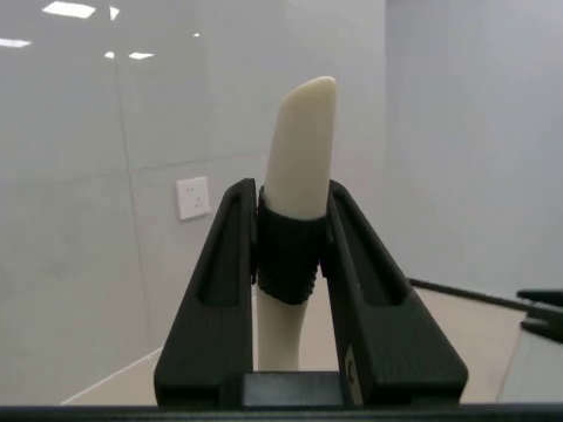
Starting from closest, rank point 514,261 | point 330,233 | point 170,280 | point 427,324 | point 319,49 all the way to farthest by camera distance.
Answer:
point 427,324 → point 330,233 → point 170,280 → point 319,49 → point 514,261

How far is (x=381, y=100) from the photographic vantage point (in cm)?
145.2

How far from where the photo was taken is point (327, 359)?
68.8cm

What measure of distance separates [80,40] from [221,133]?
1.059ft

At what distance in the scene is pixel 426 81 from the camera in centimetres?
143.4

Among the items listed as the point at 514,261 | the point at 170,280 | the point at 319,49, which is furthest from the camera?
the point at 514,261

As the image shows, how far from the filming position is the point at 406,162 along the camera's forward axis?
151.4 cm

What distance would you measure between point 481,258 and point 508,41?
78.1 cm

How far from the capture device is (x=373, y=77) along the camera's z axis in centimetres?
137.4

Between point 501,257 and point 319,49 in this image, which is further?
point 501,257

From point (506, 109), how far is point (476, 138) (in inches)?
5.14

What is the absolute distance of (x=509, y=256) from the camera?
4.834 ft

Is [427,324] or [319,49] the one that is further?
[319,49]

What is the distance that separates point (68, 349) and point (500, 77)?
4.955 feet

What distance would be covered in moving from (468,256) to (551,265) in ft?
0.908

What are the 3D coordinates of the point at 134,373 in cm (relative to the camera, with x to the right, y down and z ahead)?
(-26.5, 29.1, 65.5)

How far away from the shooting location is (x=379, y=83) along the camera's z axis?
1.424 meters

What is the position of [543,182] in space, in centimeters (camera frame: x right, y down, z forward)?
(92.3, -10.1, 138.4)

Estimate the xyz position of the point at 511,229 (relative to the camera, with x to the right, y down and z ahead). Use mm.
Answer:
(853, 69, 1450)

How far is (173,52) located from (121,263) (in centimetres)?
39.7

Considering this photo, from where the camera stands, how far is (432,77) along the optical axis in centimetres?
142.4

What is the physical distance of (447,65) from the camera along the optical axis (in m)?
1.398
